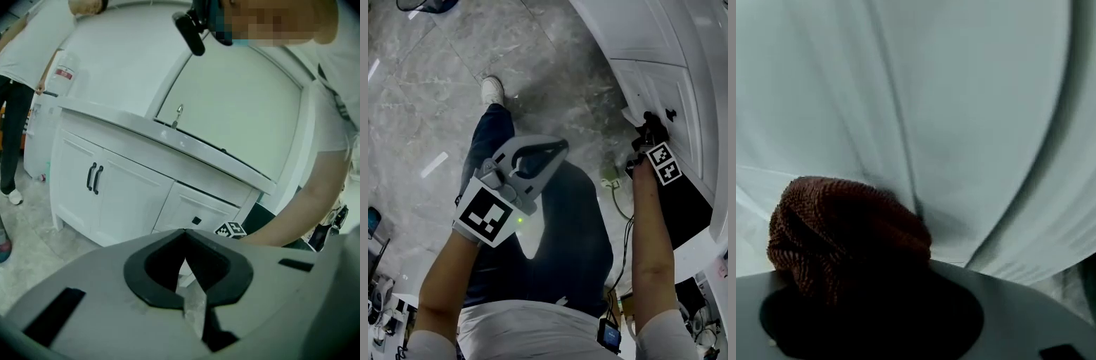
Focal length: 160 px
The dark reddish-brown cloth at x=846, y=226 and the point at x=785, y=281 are 0.043 meters apart.
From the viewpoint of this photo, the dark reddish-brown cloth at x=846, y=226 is 0.073 meters away.
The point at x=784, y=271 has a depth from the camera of 0.058 meters.
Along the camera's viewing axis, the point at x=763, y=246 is 0.514 meters out.
